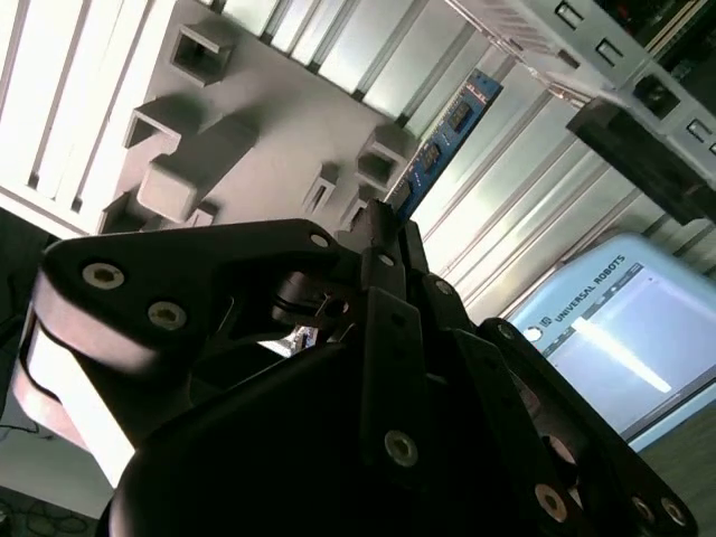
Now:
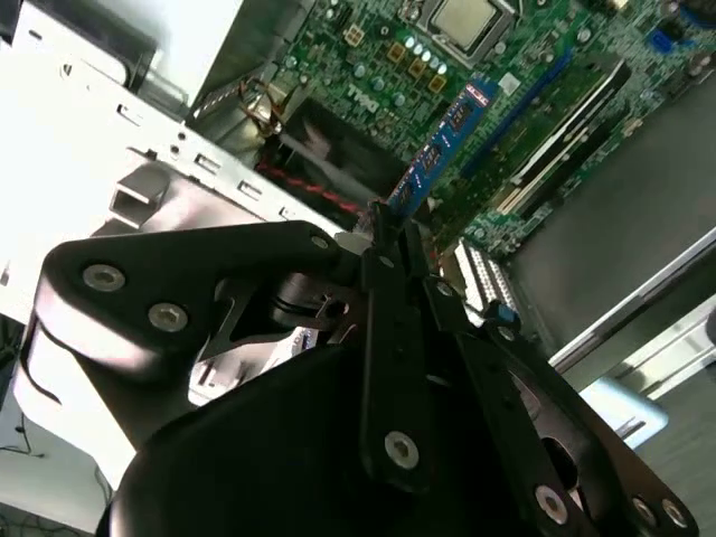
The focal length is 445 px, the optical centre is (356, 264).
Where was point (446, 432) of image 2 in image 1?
on the gripper
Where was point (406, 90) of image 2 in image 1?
out of view
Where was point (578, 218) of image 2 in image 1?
out of view
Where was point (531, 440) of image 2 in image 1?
on the gripper
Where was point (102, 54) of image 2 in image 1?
out of view
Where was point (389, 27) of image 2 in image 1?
out of view
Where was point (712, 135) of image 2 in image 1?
out of view
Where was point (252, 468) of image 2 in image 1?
on the gripper
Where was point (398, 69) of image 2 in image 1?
out of view
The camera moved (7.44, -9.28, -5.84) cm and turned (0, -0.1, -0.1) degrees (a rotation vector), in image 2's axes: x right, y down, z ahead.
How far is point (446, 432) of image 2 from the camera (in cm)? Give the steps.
Match in image 1: it moves with the camera, so can't triangulate
Depth by eye ≈ 8.3 cm
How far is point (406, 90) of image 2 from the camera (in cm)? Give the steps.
Match in image 1: out of view, so can't triangulate
Depth by eye ≈ 32.6 cm
